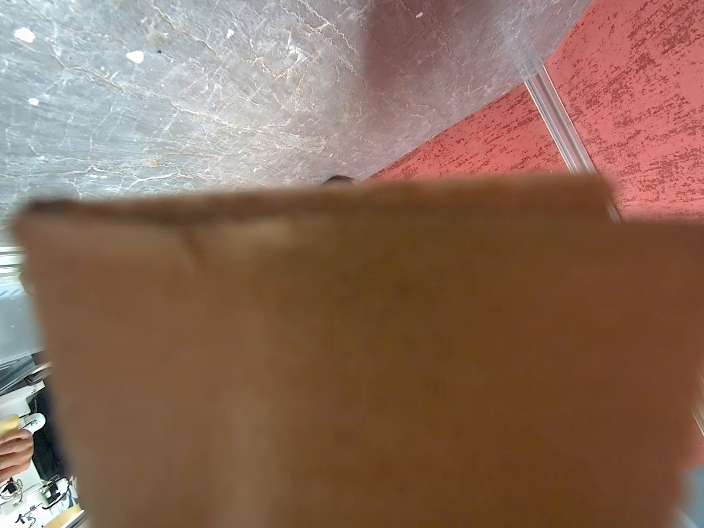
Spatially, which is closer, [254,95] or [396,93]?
[254,95]

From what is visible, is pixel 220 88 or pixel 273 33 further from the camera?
pixel 220 88

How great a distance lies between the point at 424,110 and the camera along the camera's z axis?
1.690 ft

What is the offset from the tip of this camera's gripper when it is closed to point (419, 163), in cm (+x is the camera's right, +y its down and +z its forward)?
(17.7, -29.6, 68.8)

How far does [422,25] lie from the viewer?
0.30 m

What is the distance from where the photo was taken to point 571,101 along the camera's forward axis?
650 mm

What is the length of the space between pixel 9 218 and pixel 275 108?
0.25 metres

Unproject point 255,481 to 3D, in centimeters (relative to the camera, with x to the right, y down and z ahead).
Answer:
(-2.3, 4.8, 7.0)

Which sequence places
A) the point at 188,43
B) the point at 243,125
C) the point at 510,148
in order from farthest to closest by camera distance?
the point at 510,148 → the point at 243,125 → the point at 188,43

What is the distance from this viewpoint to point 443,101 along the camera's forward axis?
1.724 ft

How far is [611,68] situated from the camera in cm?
50.9

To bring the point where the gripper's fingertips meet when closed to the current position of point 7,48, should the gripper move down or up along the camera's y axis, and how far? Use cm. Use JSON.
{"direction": "up", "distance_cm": 15.0}

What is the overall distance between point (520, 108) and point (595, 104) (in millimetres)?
164

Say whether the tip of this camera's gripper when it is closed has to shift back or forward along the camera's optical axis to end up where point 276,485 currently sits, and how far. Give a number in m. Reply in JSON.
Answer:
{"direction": "back", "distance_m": 0.023}

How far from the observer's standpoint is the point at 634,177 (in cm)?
57.8

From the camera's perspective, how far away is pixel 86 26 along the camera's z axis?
0.15 m

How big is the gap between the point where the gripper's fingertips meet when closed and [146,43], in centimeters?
22.6

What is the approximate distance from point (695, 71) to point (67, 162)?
705 millimetres

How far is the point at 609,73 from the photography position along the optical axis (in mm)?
519

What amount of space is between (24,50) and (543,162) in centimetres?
86.5

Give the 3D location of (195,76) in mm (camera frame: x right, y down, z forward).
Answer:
(-115, -128, 213)

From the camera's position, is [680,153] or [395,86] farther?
[680,153]

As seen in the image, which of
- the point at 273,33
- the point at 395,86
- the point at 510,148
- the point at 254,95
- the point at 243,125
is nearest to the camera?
the point at 273,33

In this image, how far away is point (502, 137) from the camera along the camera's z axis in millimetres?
738

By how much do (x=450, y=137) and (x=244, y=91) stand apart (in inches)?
24.96

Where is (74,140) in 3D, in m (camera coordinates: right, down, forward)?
(-0.202, -0.084, 0.209)
